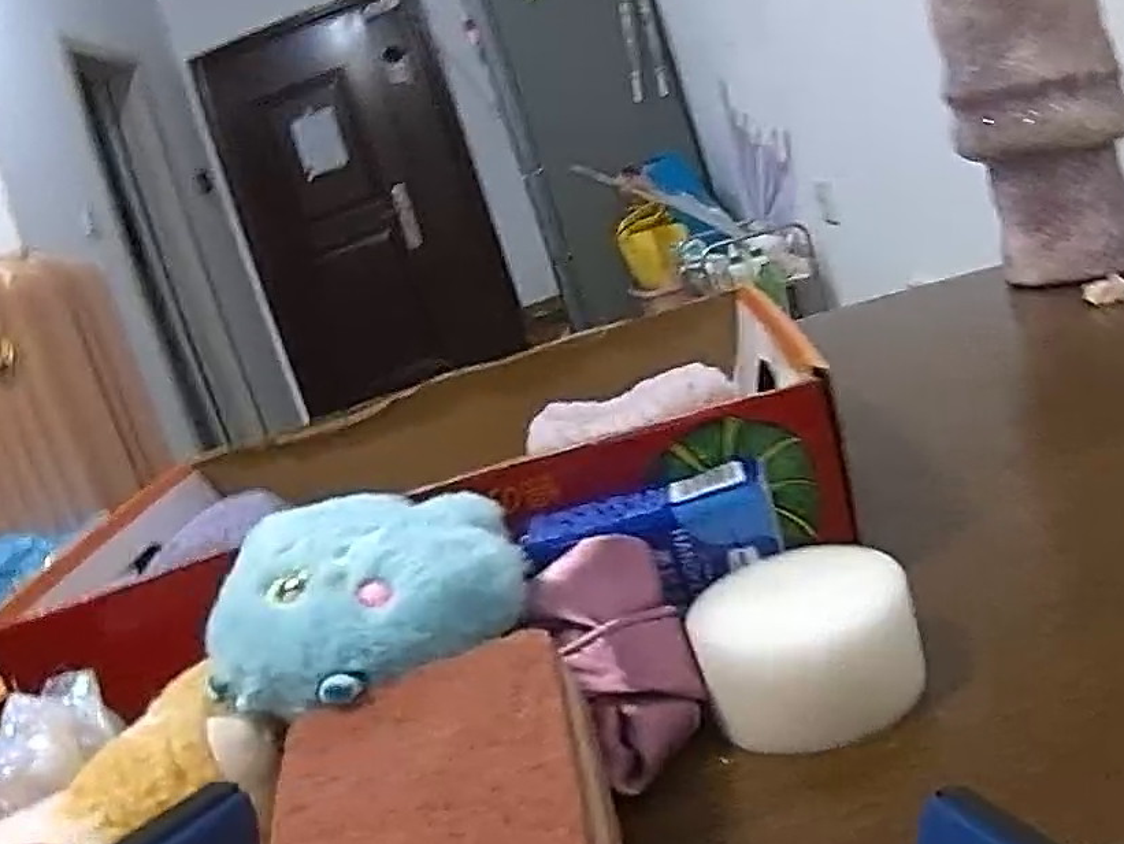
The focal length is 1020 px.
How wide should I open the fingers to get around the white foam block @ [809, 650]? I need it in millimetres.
56 mm or so.
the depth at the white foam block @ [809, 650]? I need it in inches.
About 9.5 in from the camera.
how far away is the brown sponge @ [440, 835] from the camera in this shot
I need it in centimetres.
Estimated at 19.1 cm.
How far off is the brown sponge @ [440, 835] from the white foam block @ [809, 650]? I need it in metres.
Estimated: 0.100 m.
